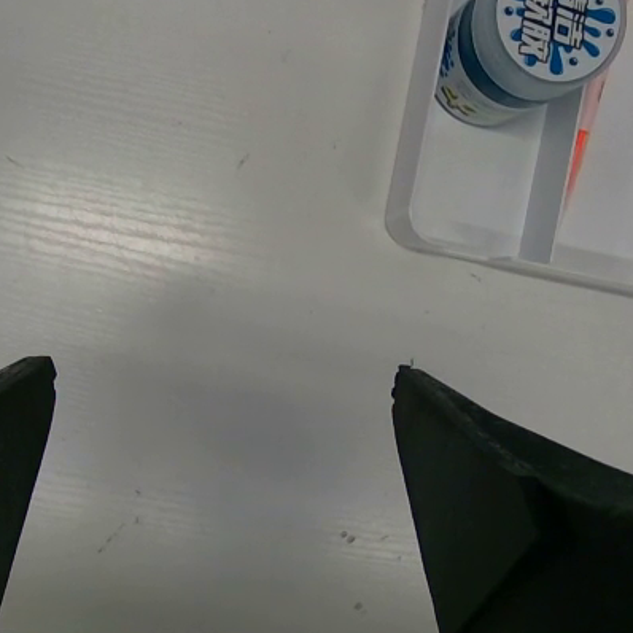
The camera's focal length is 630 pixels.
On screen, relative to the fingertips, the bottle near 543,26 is higher.
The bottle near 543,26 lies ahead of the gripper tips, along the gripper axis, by 18.4 cm.
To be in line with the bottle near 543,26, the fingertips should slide 13.4 cm right.
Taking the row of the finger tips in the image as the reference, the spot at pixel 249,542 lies below it.
